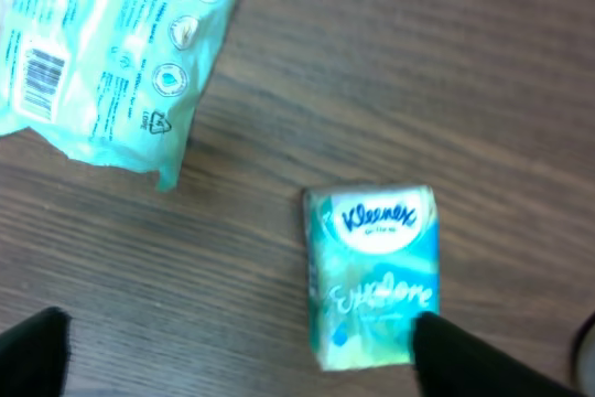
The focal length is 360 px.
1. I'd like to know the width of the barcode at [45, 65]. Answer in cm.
1.2 cm.
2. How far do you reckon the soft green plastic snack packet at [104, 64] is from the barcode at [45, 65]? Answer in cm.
2.1 cm.
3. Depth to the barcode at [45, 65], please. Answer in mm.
129 mm.
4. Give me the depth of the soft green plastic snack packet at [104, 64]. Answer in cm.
13.0 cm.
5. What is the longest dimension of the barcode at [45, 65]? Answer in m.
0.023 m.
